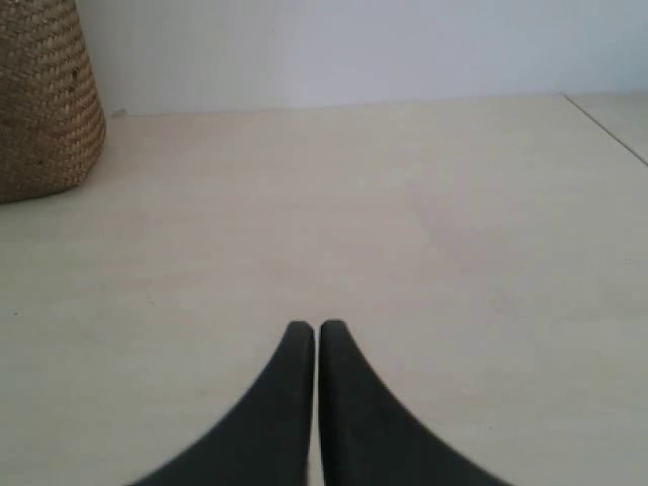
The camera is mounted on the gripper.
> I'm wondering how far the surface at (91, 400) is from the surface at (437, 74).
That's roughly 54.0 cm.
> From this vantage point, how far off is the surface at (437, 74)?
About 65.1 cm.
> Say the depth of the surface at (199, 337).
The depth is 34.5 cm.
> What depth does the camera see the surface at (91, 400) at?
Depth: 30.7 cm.
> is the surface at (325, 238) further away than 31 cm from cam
Yep
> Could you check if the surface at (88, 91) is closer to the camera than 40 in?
Yep
